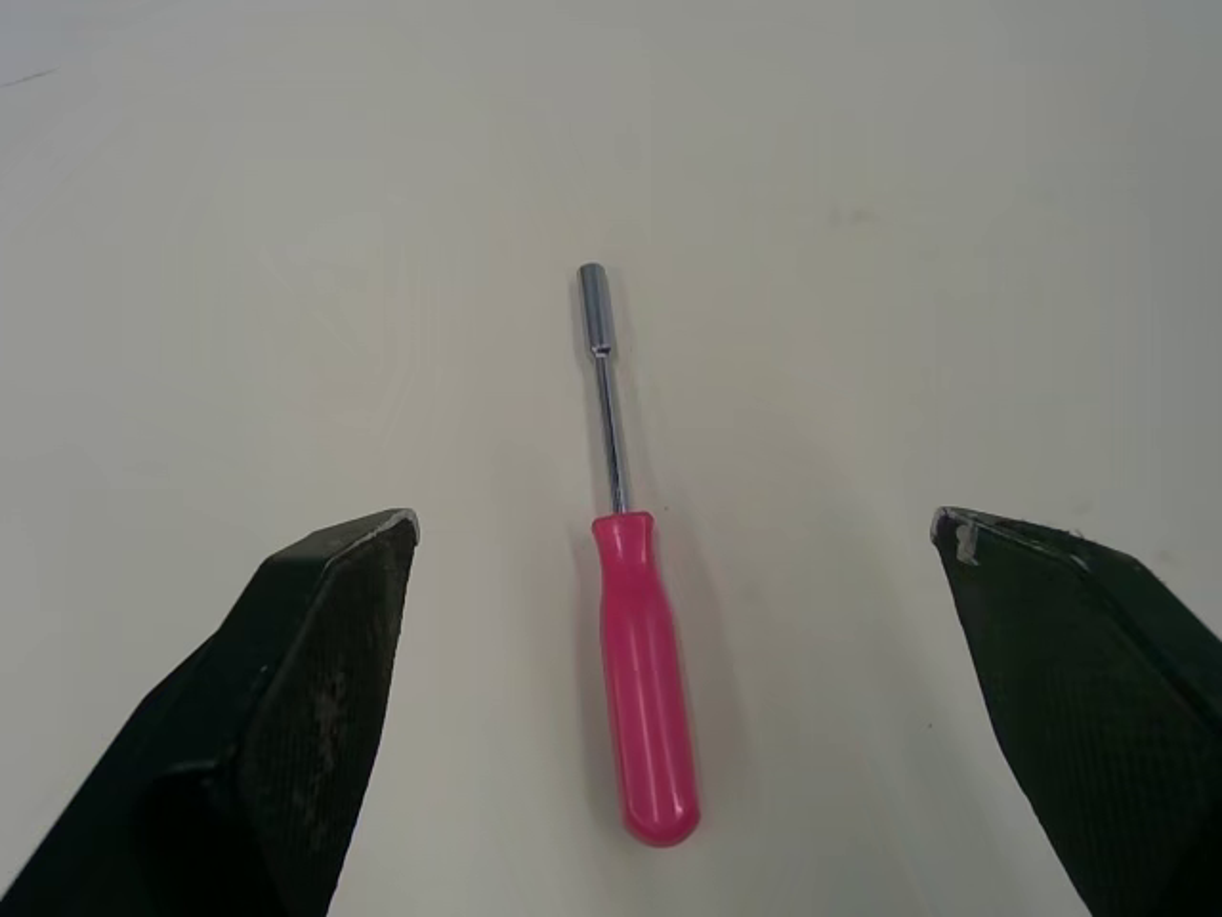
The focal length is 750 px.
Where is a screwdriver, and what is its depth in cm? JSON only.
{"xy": [646, 688], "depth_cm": 19.1}
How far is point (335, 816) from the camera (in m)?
0.071
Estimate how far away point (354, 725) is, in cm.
7.7
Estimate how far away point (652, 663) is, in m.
0.193
